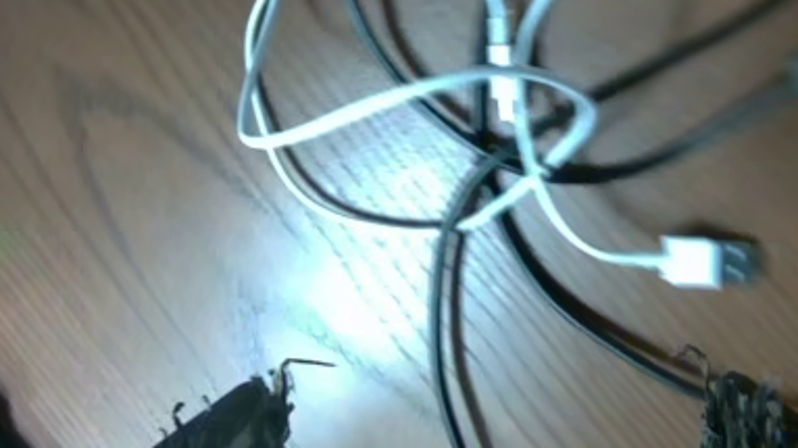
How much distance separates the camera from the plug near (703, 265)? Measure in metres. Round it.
Depth: 0.20 metres.
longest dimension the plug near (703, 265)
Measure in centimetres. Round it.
I make the plug near (703, 265) about 3 centimetres.
